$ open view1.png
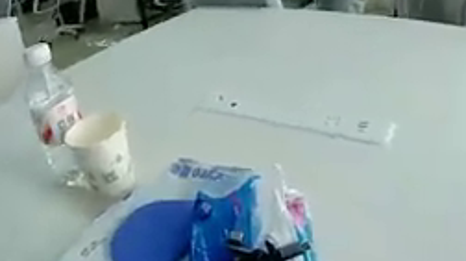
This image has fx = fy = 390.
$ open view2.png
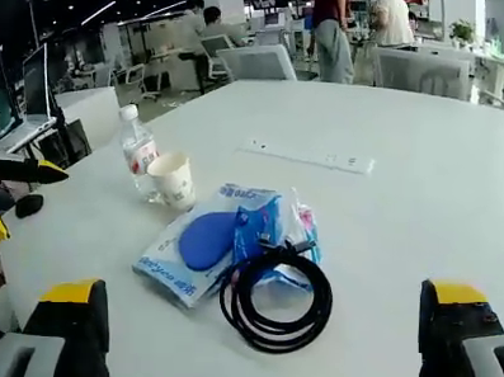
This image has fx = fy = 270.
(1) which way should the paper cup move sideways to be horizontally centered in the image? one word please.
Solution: Right.
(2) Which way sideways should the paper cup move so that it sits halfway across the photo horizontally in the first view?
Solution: Right.
